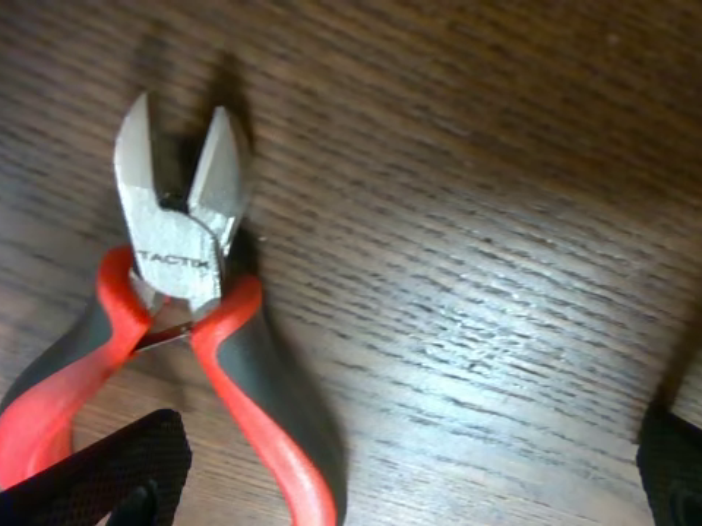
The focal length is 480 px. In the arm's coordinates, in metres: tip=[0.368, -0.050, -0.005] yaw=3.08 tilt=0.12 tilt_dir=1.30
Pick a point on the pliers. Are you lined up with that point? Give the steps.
Pliers: at (171, 265)
Spot straight below the gripper: (412, 416)
Offset right in the image ≈ -0.035 m
Offset up in the image ≈ 0.043 m
Image right, in the arm's axes = (cos(yaw), sin(yaw)) = (cos(3.08), sin(3.08)) = (-0.998, 0.062)
Image up, in the arm's axes = (-sin(yaw), cos(yaw)) = (-0.062, -0.998)
Move = offset right × image right + offset up × image up = -0.035 × (-0.998, 0.062) + 0.043 × (-0.062, -0.998) = (0.032, -0.045) m
New position = tip + move = (0.368, -0.050) + (0.032, -0.045) = (0.400, -0.095) m
Length of the move = √(0.032² + (-0.045)²) = 0.055 m
Lined up (within 0.02 m)? 0.055 ≥ 0.02, so no
